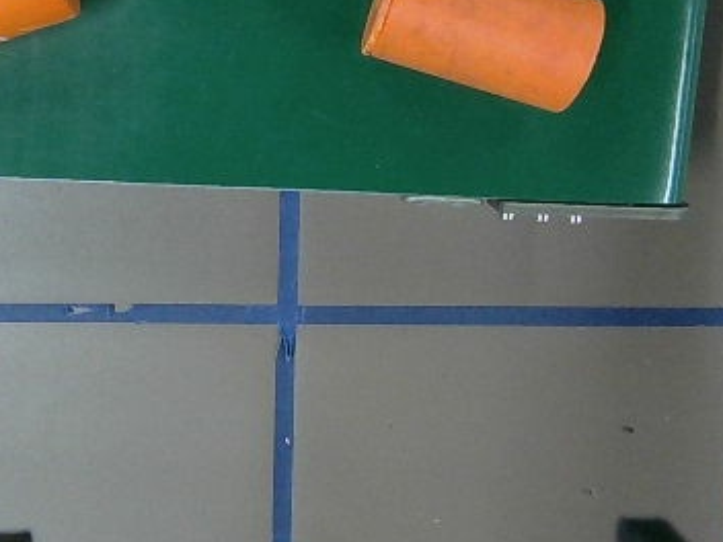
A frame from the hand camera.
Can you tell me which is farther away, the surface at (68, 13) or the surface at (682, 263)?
The surface at (682, 263) is more distant.
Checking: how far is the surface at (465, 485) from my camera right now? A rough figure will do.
It's roughly 20 inches from the lens.
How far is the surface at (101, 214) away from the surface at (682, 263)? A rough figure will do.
approx 11 inches
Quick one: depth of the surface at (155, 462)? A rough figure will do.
Somewhere near 20 inches.
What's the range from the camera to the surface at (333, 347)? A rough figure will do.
That's 19 inches.
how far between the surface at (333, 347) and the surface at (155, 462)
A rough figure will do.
They're about 4 inches apart.
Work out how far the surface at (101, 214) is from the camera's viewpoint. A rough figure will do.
Maybe 18 inches.
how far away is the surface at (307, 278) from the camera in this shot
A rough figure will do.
Somewhere near 19 inches.
